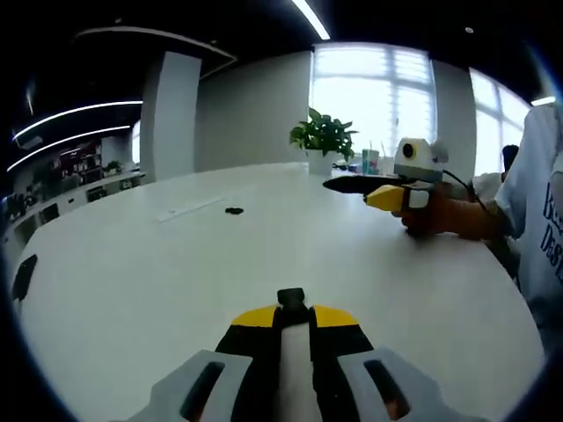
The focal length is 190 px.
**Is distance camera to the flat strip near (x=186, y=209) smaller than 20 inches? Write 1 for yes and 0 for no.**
1

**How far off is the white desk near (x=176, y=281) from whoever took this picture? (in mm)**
approximately 141 millimetres

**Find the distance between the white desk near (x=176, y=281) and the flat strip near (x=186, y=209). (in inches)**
approximately 8.8 inches

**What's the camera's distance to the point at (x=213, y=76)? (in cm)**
approximately 278.6 centimetres

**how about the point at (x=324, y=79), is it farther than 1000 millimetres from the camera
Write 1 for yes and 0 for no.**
1

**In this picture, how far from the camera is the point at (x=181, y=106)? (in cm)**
approximately 231.8 centimetres

